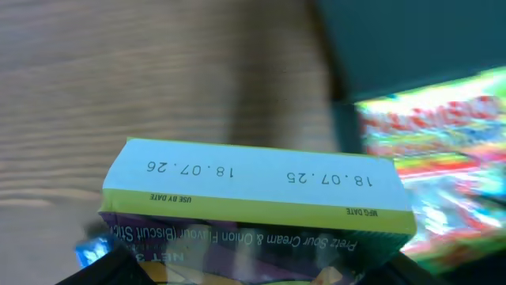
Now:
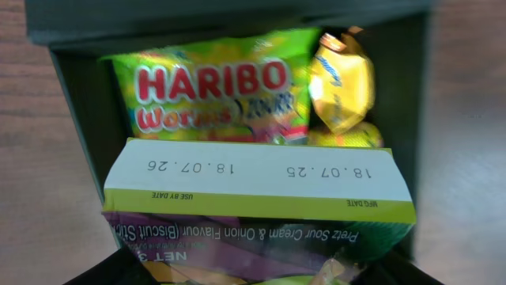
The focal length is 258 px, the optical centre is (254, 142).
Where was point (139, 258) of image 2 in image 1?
on the gripper
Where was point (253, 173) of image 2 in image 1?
moved
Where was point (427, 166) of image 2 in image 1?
out of view
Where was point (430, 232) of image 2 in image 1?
out of view
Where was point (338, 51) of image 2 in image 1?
out of view
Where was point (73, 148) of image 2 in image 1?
hidden
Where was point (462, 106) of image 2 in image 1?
out of view
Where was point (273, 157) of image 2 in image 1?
moved
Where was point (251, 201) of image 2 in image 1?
moved
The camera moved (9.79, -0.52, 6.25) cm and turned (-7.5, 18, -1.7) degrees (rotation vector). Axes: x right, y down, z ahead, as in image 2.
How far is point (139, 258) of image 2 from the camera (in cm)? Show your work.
In image 1: it moves with the camera, so can't triangulate
Estimated depth ≈ 6.6 cm
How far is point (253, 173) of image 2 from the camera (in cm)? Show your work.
In image 1: it moved, so can't triangulate
Estimated depth ≈ 6.2 cm
